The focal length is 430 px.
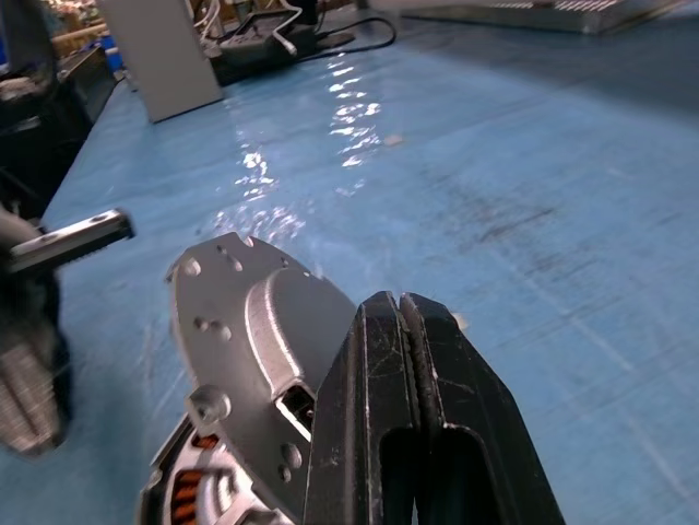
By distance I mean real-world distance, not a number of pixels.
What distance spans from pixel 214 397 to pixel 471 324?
0.151 metres

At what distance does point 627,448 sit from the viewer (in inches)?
5.92

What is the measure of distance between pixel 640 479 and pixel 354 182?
267mm

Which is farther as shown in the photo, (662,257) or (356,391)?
(662,257)

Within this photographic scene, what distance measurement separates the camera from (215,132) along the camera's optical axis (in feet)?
1.748

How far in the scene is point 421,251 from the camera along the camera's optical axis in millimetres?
264

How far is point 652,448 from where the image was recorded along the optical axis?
0.487 feet

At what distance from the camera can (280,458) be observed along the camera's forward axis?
84 millimetres

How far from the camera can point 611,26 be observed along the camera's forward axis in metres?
0.524

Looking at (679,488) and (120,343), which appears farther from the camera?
(120,343)

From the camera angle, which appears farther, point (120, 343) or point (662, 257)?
point (120, 343)

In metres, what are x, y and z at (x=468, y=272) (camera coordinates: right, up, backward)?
(0.069, -0.006, -0.239)

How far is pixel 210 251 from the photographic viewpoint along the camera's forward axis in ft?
0.408

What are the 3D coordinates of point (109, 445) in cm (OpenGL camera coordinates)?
(-10.7, -8.4, -19.5)

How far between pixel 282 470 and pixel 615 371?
15.3cm

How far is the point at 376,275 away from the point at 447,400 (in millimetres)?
191

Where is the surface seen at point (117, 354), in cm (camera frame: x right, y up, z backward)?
(-12.9, -5.3, -24.4)

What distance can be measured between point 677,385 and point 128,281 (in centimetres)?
31.5

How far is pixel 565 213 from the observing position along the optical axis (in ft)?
0.855

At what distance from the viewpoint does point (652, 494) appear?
0.138m

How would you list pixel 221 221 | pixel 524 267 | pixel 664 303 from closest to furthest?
1. pixel 664 303
2. pixel 524 267
3. pixel 221 221

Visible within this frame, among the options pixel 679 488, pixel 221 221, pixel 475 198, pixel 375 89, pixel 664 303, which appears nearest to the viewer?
pixel 679 488

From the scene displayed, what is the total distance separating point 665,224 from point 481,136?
17.4 cm
